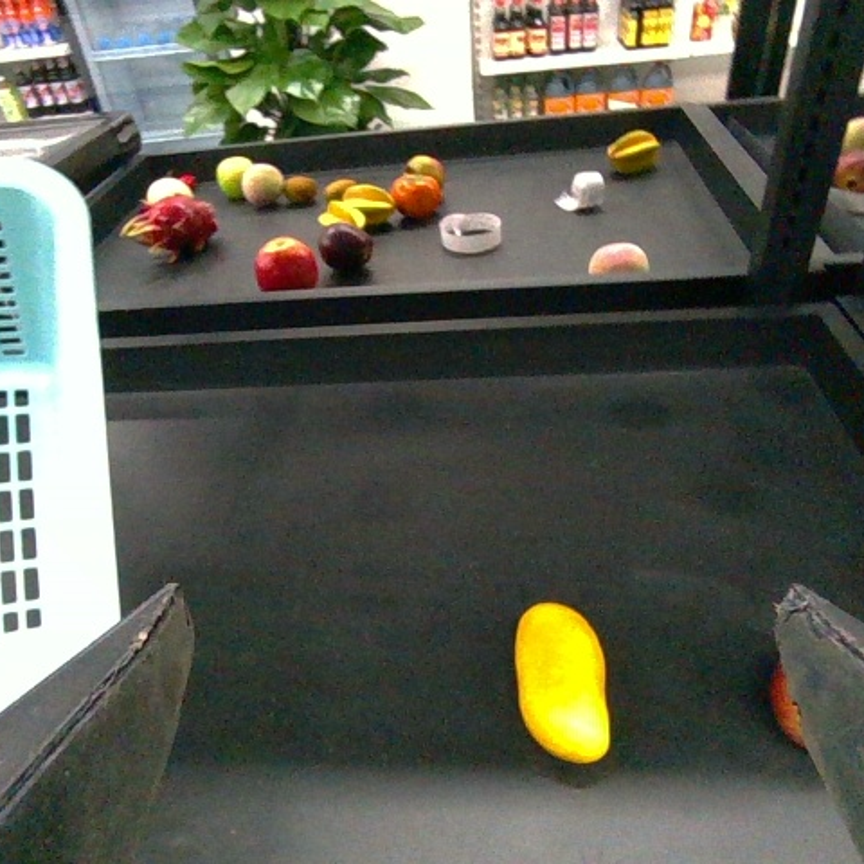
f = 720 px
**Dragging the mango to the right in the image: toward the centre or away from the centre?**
Away from the centre

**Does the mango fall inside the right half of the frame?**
Yes

